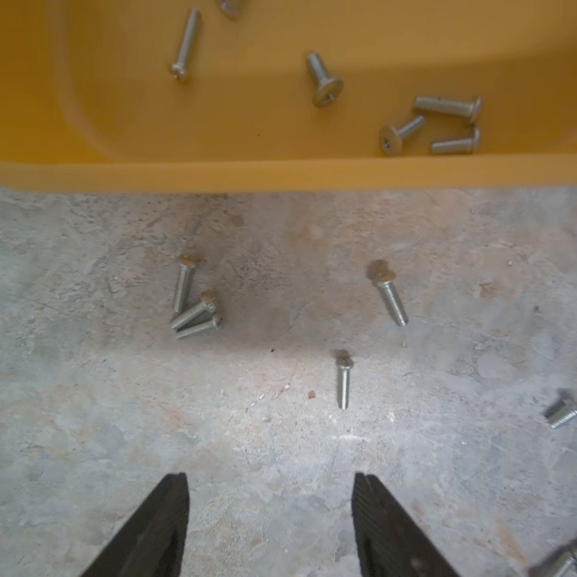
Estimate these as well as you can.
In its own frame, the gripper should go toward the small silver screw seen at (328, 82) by 19 mm right and 100 mm up.
